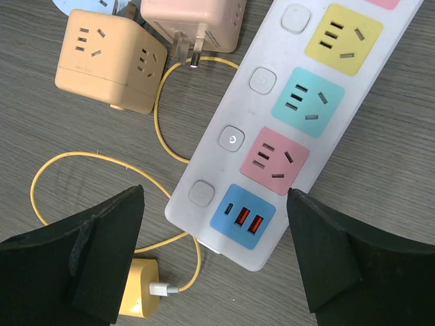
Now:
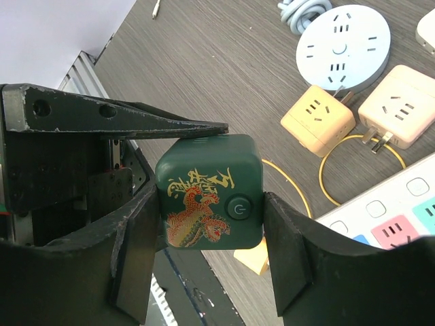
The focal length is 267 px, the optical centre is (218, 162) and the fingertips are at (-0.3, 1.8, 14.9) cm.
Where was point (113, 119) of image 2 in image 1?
out of view
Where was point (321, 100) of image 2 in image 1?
[89, 25]
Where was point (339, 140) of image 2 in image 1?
[157, 79]
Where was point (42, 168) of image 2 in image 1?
out of view
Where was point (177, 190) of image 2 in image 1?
out of view
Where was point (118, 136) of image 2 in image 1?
out of view
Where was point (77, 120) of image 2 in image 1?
out of view
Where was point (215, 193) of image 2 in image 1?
out of view
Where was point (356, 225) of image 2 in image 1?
[220, 174]
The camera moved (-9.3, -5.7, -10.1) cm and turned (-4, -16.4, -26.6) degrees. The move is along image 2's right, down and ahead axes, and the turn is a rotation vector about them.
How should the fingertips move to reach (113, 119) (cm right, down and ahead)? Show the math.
In image 1: out of view, so can't triangulate
Estimated depth ~ 14.7 cm
Right of the camera = (x - centre x) * depth / focal length = (113 - 218) * 14.7 / 267 = -5.8 cm
Down from the camera = (y - centre y) * depth / focal length = (119 - 162) * 14.7 / 267 = -2.4 cm
Offset = (right, down, depth) - fingertips = (-5.8, -2.4, 14.7) - (-0.3, 1.8, 14.9) = (-5.5, -4.2, -0.2) cm
Between the fingers? no
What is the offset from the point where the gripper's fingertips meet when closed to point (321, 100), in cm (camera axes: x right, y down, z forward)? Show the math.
In image 1: (89, 25)
Lens distortion: small
With the camera's turn undone = (89, 25) rotated by (4, 16.4, 26.6) degrees = (243, -16)
Parallax in y = -16 - 100 = -116 px
Pixels from centre = -16 - 162 = -178 px
Depth = (focal length * move down - pixels from centre * move ahead) / parallax = (267 * (-5.7) - (-178) * (-10.1)) / (-116) = (-1521.9 - 1797.8) / (-116) = -3319.7 / (-116) = 28.6 cm
Right of the camera = (x - centre x) * depth / focal length = (321 - 218) * 28.6 / 267 = 11.0 cm
Down from the camera = (y - centre y) * depth / focal length = (100 - 162) * 28.6 / 267 = -6.6 cm
Offset = (right, down, depth) - fingertips = (11.0, -6.6, 28.6) - (-0.3, 1.8, 14.9) = (11.3, -8.4, 13.7) cm
Between the fingers? no
